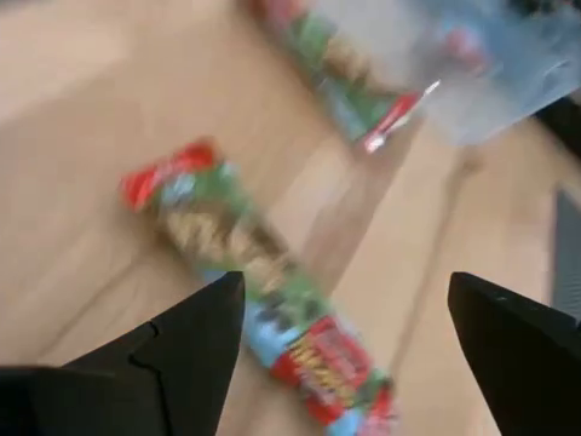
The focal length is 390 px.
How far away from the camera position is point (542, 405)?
68mm

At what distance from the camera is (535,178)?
0.331 metres

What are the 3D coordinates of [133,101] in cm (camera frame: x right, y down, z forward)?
(-6.7, -5.0, 17.1)

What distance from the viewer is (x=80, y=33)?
17.3 centimetres

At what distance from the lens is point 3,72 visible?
0.489ft

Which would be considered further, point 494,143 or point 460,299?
point 494,143

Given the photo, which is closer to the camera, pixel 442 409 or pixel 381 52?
pixel 442 409

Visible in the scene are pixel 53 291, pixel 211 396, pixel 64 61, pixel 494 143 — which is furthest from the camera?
pixel 494 143

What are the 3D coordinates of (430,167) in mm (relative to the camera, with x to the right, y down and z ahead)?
(95, -34, 259)

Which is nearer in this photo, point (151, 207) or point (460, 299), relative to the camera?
point (460, 299)

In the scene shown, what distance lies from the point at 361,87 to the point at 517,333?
17.8 centimetres

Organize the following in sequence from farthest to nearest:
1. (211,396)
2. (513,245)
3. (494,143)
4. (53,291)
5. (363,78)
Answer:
(494,143)
(513,245)
(363,78)
(53,291)
(211,396)

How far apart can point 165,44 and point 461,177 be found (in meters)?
0.209

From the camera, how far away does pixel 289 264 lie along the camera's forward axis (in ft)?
0.486

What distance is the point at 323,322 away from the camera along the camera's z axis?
149 millimetres

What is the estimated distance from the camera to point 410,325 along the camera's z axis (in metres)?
0.190

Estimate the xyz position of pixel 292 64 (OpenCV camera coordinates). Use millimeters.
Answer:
(1, -92, 234)

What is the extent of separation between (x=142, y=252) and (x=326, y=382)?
0.082 m

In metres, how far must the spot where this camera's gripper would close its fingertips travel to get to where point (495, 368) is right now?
0.041

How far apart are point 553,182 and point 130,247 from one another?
0.366 m

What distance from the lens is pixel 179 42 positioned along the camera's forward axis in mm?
199

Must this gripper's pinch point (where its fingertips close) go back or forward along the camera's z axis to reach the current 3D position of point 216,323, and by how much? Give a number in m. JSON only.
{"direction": "back", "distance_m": 0.027}

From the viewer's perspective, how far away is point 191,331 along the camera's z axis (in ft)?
0.233

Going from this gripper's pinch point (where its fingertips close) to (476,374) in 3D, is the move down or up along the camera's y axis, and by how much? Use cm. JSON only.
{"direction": "down", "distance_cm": 1.8}

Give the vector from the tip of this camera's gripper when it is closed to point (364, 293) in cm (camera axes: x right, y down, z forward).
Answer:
(2.0, 1.7, 7.7)

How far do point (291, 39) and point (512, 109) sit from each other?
16.6cm

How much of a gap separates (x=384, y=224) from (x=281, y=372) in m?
0.105
